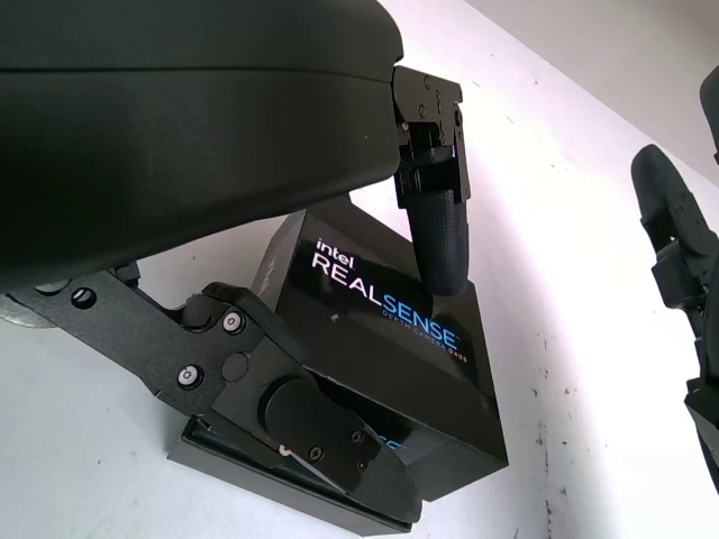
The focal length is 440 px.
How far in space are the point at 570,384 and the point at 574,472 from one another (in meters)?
0.058

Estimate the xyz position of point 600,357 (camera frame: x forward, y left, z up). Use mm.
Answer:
(327, -181, -69)

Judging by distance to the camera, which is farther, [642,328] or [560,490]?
[642,328]

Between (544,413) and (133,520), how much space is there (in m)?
0.232

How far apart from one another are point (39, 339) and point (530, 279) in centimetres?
30.5

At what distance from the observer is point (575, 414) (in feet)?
0.943

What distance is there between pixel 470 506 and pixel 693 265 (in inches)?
6.58

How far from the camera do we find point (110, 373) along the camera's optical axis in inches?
6.81

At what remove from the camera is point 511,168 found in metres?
0.399

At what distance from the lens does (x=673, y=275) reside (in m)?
0.228

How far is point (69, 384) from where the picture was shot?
16.4 centimetres

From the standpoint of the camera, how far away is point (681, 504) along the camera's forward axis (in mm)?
290

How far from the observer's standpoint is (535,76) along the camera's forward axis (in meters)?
0.516

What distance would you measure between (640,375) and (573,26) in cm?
40.7

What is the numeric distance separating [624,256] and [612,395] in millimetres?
160

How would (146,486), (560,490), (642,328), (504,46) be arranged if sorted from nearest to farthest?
1. (146,486)
2. (560,490)
3. (642,328)
4. (504,46)

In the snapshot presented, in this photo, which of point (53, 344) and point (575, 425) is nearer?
point (53, 344)

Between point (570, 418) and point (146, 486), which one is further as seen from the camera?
point (570, 418)

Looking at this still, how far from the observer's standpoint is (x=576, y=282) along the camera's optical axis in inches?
14.19

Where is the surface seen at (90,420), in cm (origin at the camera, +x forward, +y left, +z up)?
(16.2, 10.0, -5.8)

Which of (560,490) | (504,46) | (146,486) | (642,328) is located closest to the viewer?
(146,486)

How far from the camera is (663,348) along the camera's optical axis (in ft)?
1.216

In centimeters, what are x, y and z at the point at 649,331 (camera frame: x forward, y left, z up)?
(37.3, -24.9, -5.6)
